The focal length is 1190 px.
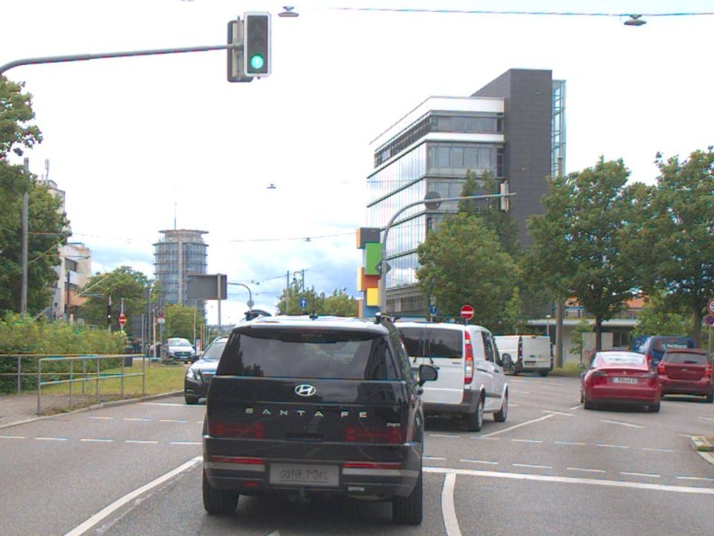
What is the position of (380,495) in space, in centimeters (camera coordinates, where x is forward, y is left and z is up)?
(909, -18, -165)

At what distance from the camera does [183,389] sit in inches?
1211

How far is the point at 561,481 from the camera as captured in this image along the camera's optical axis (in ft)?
47.1

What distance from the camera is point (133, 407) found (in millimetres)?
24904

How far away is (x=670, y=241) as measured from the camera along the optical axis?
5044 cm

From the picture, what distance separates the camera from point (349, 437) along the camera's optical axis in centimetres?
901

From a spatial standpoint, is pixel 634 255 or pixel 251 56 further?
pixel 634 255

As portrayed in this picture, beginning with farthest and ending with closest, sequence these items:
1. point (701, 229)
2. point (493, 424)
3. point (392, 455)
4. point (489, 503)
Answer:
point (701, 229), point (493, 424), point (489, 503), point (392, 455)

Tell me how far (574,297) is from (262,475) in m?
55.0

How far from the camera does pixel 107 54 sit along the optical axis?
64.0 ft

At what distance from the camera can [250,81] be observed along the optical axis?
19673 millimetres

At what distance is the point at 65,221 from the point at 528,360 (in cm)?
3266

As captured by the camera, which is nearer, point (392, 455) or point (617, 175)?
point (392, 455)

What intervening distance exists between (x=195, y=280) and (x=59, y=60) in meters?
25.1

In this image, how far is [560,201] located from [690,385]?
25.2 meters

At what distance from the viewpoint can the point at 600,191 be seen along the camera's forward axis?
58248 mm

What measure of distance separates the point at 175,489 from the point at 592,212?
47282 mm

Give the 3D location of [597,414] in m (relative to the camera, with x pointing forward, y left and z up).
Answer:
(28.00, -5.56, -3.24)

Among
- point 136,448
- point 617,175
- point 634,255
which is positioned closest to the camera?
point 136,448

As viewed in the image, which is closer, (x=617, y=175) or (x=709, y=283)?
(x=709, y=283)

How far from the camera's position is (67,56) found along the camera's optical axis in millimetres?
19633

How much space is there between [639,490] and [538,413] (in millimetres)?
13831

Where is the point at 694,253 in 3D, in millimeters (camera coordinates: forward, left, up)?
(49689, -13642, 516)
